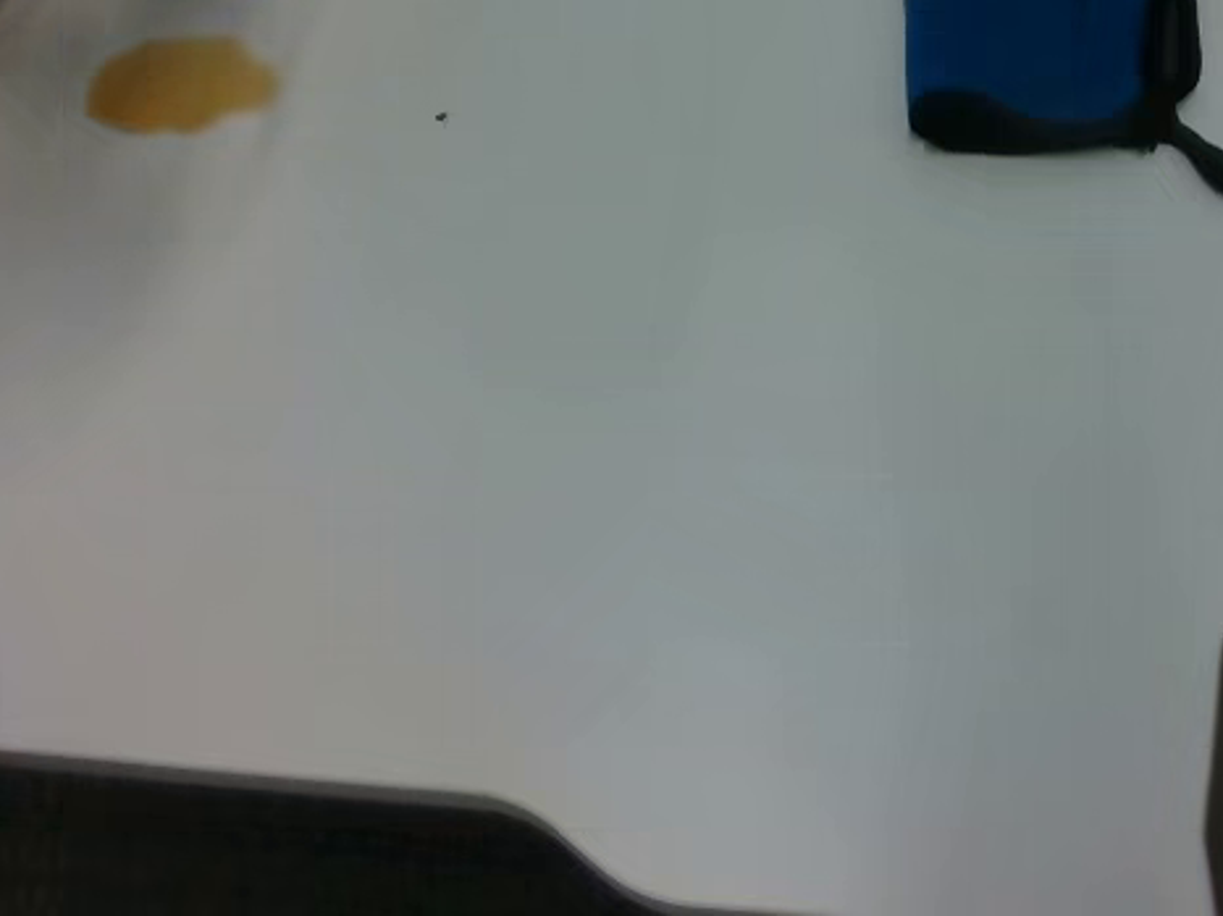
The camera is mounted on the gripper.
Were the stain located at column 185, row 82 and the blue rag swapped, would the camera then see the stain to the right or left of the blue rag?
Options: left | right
right
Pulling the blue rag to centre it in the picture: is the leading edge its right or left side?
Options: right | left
left
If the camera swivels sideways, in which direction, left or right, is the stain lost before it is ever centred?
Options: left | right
right
